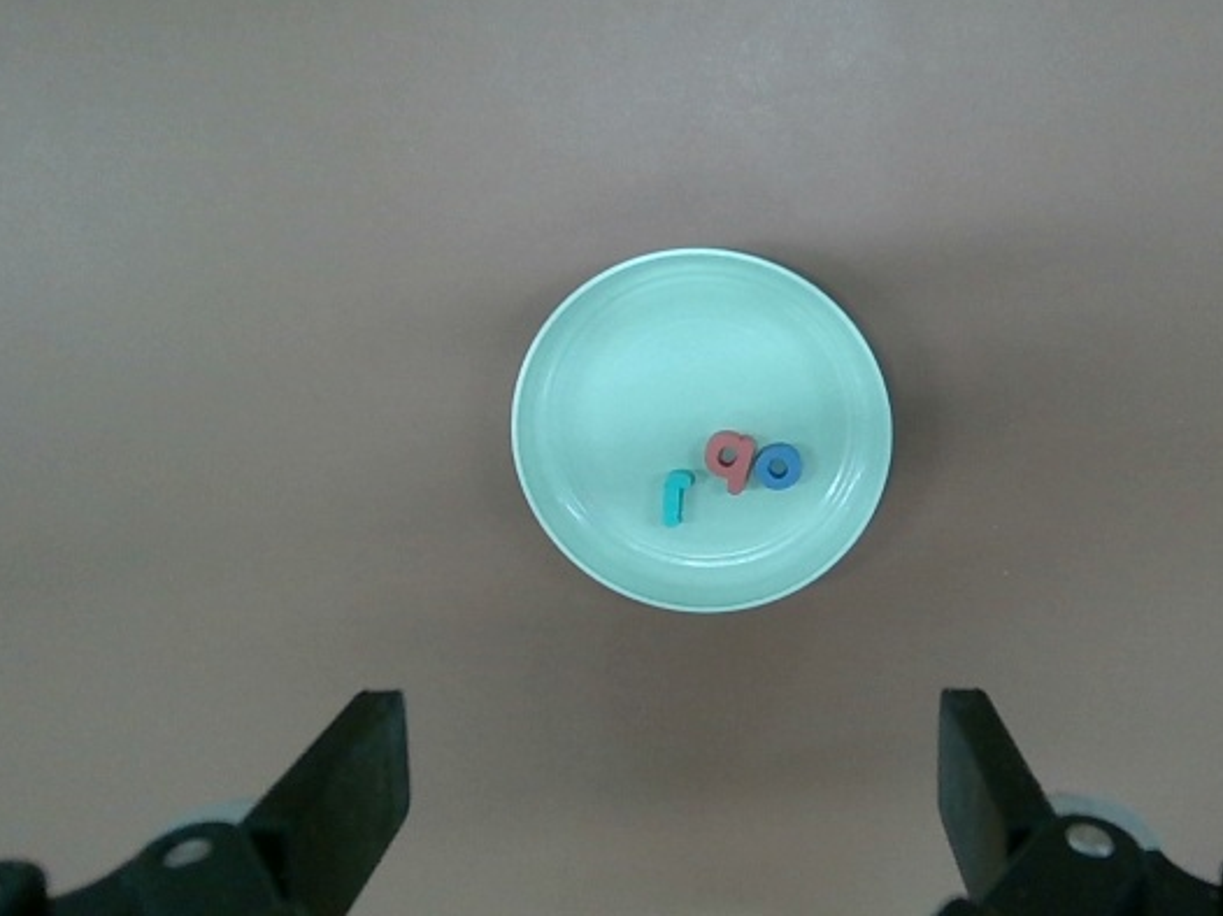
teleop here, will the green plate fit between the pads at 9 cm open?
No.
how far away is the green plate from the camera in this shot
Answer in centimeters. Just the number.
47.7
